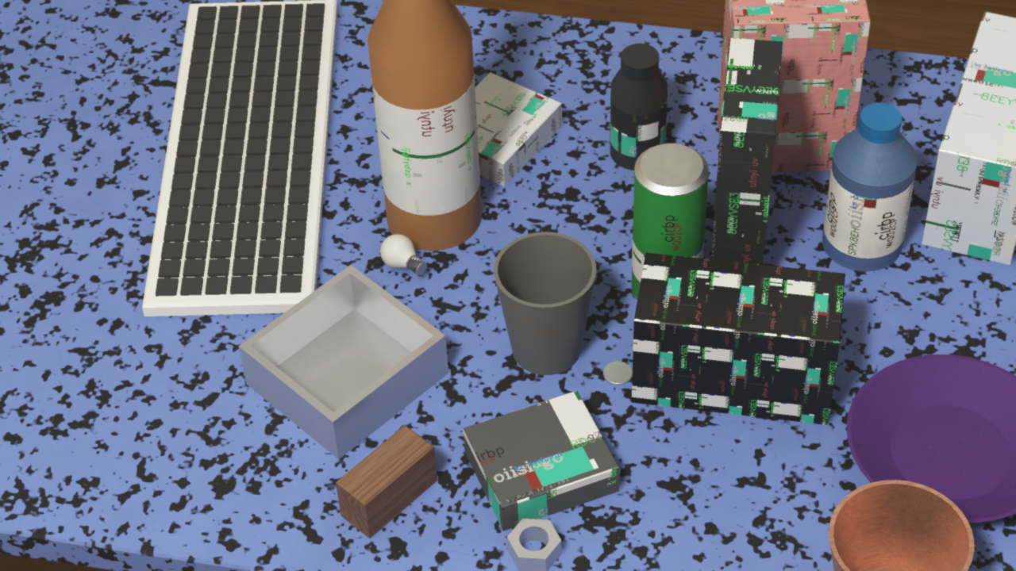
1. Checking: how far is the block @ x=386, y=481 from my camera right now? I need it in meters.
The camera is separated from the block @ x=386, y=481 by 1.34 m.
2. Taking the box @ x=746, y=150 as the closer one, how much farther is the surface at x=909, y=137? I need it in meters.
Depth-wise, the surface at x=909, y=137 exceeds the box @ x=746, y=150 by 0.23 m.
3. what depth is the plate @ x=940, y=431 at
I need it in meters.
From where the picture was taken, the plate @ x=940, y=431 is about 1.41 m away.
4. Is the separation between the surface at x=903, y=267 and the camera under 1 m?
no
